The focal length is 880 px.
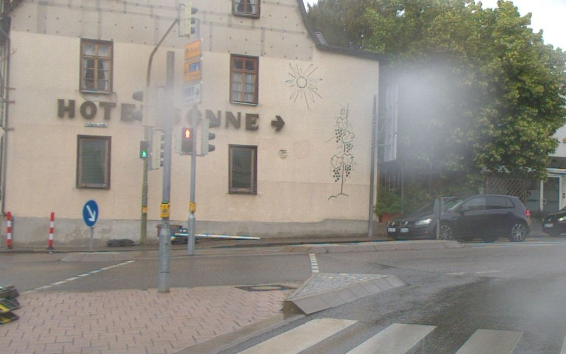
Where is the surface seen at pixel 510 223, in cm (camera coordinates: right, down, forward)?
(683, 133, 2602)

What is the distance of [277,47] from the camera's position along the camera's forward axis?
105 ft

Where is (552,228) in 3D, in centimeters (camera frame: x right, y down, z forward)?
(996, 181, 3195)

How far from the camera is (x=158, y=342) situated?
8602mm

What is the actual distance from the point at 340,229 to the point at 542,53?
13.1 metres

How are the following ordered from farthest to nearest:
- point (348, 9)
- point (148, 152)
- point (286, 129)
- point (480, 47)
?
1. point (348, 9)
2. point (480, 47)
3. point (286, 129)
4. point (148, 152)

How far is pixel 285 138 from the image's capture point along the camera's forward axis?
3200 centimetres

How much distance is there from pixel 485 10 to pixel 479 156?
24.0ft

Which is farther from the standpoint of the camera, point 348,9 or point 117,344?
point 348,9

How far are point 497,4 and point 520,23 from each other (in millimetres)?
2257

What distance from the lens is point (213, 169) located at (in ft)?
102

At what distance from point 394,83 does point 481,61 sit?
4.81m

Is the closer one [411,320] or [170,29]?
[411,320]

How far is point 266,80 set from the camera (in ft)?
104

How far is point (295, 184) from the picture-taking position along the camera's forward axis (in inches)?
1259

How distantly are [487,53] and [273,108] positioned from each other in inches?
377

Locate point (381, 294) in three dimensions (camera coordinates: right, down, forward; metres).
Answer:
(1.39, 1.57, 12.34)

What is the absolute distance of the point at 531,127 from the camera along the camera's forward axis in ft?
113

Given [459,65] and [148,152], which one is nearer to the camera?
[148,152]

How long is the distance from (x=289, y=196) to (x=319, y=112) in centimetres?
319

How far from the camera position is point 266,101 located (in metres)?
31.8

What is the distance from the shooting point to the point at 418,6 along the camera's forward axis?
35.7 meters

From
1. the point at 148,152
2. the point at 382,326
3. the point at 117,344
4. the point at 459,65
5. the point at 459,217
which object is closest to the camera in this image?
the point at 117,344
